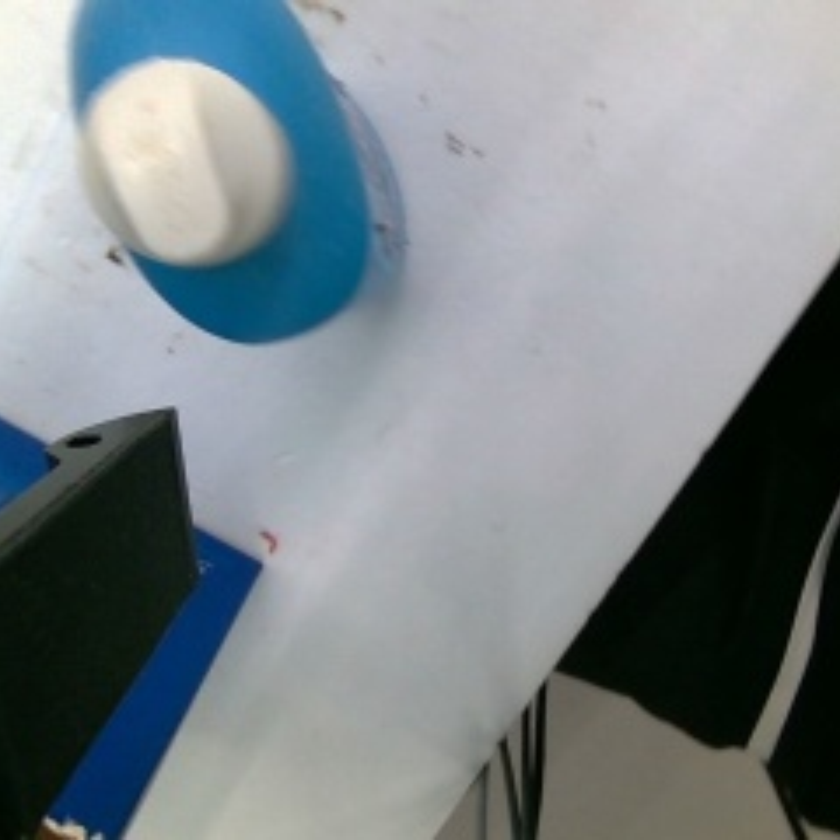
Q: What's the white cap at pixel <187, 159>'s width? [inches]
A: 1.2
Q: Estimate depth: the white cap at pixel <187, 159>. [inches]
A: 4.5
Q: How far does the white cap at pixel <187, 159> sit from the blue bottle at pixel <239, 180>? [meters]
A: 0.008
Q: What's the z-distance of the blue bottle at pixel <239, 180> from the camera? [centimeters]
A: 11.8
